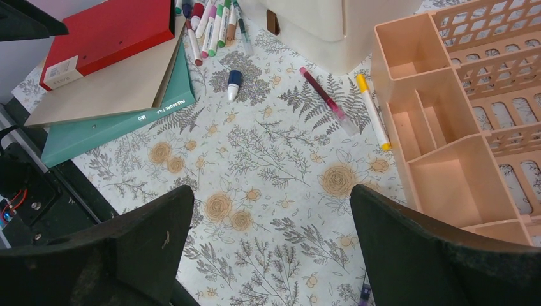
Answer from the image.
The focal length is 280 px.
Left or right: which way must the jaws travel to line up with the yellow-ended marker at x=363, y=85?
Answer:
Right.
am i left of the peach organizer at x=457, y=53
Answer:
Yes.
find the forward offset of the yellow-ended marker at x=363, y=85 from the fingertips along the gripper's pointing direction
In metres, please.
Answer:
0.249 m.
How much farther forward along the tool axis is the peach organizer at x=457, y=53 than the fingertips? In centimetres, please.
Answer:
27.1 cm.
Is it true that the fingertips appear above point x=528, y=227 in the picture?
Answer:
Yes.
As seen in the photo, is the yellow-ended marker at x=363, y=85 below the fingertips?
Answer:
No.
